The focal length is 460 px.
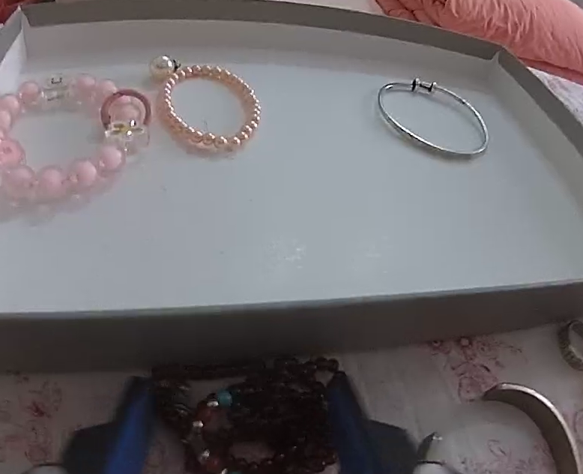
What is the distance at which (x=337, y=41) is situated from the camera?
0.907 ft

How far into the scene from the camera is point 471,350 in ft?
0.512

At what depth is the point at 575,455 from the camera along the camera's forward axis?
12.7 centimetres

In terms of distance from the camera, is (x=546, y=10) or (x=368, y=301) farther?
(x=546, y=10)

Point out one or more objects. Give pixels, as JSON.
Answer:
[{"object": "dark red bead bracelet", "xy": [255, 432]}]

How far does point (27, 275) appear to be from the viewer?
0.451ft

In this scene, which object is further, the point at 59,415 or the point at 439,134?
the point at 439,134

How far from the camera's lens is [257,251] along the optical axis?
0.165 m

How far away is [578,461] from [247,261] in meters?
0.141

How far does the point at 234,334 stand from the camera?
116 millimetres

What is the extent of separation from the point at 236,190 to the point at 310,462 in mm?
109

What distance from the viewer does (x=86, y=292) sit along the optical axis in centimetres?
13.9

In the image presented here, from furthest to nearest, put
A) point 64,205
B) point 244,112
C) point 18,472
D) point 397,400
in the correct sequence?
point 244,112
point 64,205
point 397,400
point 18,472

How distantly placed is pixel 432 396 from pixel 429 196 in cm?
9.8

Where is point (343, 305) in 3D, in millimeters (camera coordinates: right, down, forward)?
(13, 17, 114)

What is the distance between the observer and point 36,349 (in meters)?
0.104

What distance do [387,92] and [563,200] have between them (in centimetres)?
12.3

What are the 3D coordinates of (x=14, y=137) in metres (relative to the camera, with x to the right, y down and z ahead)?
(-0.125, -0.048, 0.180)
